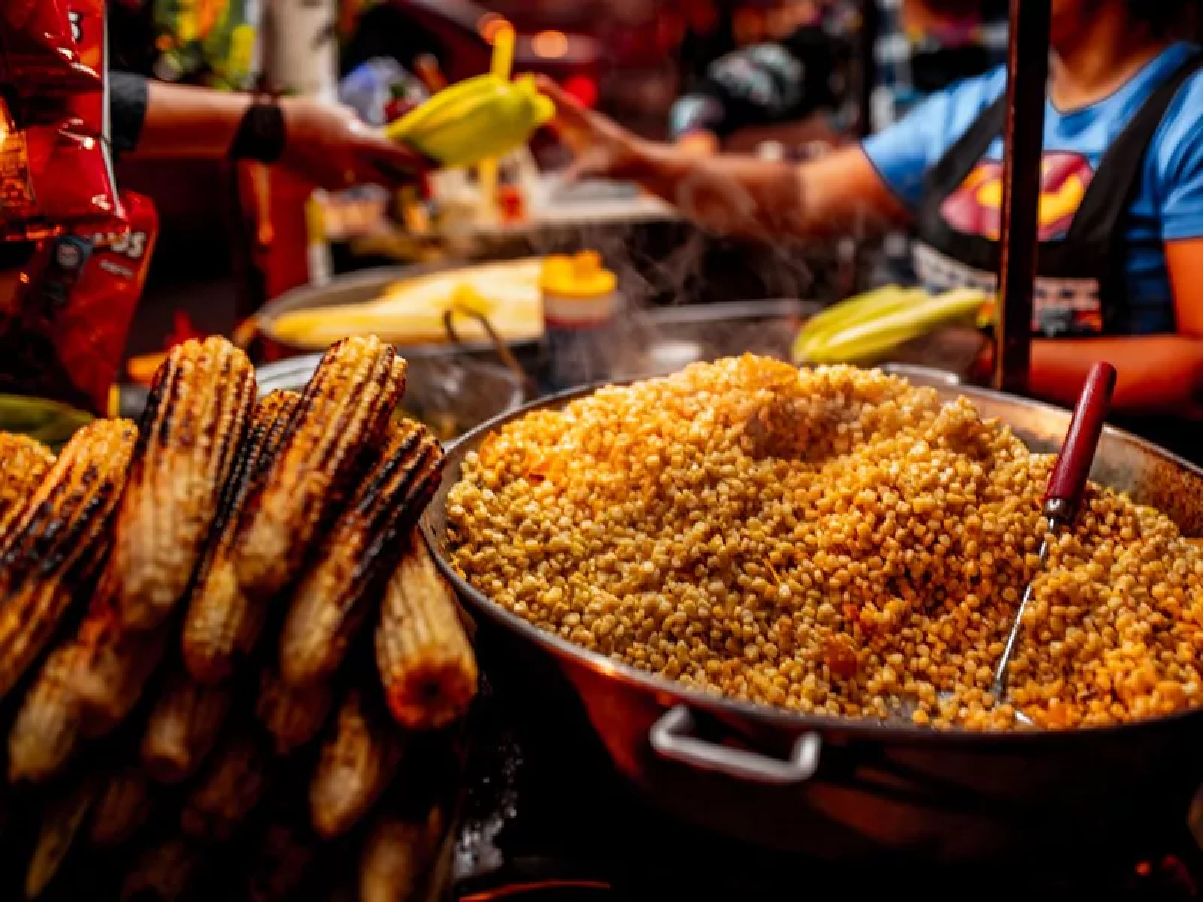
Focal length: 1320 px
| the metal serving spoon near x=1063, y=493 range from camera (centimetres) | 92.9 |
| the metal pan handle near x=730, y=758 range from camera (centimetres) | 71.2 |
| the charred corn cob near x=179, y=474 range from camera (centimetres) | 78.3 |
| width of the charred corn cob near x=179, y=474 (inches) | 2.1 |
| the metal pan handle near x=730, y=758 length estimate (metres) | 0.091 |
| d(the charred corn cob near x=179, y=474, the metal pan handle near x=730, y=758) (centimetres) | 36.0 |
